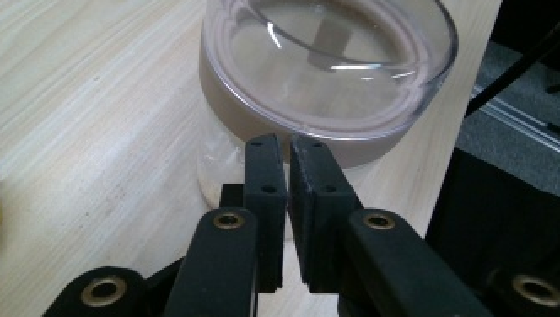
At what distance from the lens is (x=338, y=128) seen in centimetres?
10.4

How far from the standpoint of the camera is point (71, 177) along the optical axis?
0.179 meters

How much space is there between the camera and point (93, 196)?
17.6 cm

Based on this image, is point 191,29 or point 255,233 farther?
point 191,29

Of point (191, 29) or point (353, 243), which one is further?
point (191, 29)

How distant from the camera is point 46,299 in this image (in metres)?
0.150

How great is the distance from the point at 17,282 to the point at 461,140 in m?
1.217

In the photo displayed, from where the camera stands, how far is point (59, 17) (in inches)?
9.03

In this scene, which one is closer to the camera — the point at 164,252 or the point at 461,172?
the point at 164,252

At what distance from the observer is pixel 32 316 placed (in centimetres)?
14.5

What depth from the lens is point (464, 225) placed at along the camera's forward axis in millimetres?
321

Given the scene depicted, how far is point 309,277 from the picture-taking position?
8.4 cm

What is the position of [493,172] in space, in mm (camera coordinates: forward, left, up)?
(364, -206, -14)

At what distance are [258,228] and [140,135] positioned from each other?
0.147 metres

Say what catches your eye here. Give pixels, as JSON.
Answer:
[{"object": "cup", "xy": [328, 58]}]

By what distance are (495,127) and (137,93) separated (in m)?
1.269

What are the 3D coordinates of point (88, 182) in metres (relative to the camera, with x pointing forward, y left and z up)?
(0.179, 0.097, -0.012)

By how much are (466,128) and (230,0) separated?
4.025 feet
